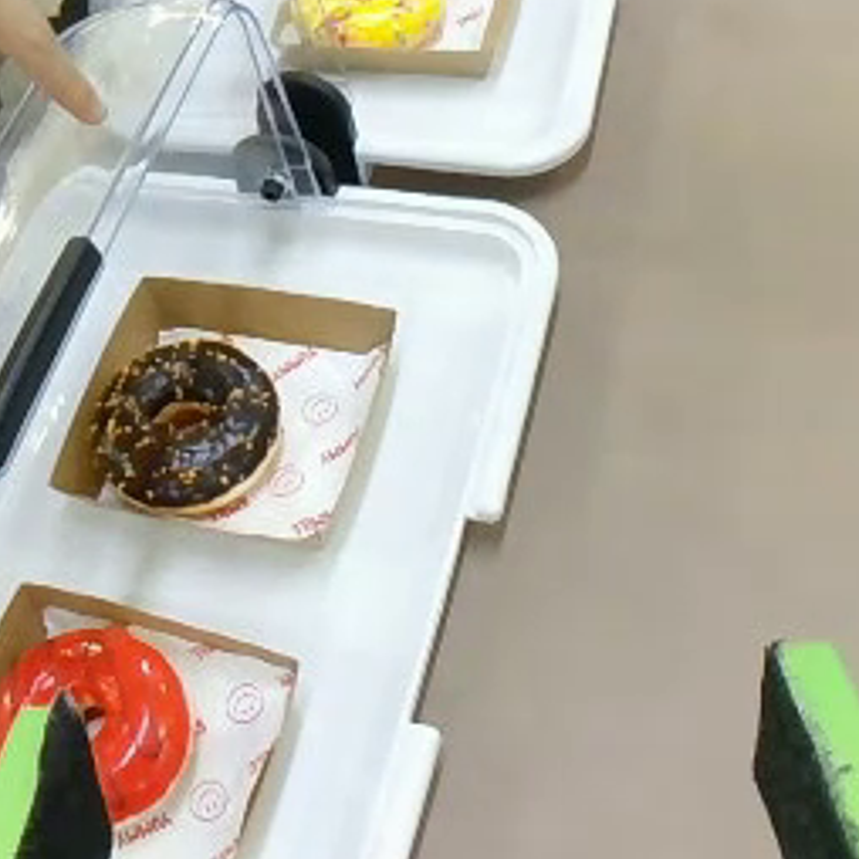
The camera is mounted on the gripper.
**Jaw opening for the chocolate donut at (x=187, y=424)?
a. 9 cm
b. 18 cm
c. 4 cm**
a

**Please tell me the depth of the chocolate donut at (x=187, y=424) as seen from the camera.
a. 59 cm
b. 112 cm**
a

**What's the as-the-crow-flies distance from the red donut at (x=126, y=688) to the chocolate donut at (x=187, y=424)?
a. 25 cm
b. 14 cm
c. 45 cm
d. 8 cm**
b

**Range to the red donut at (x=126, y=688)?
a. 24 cm
b. 50 cm**
b

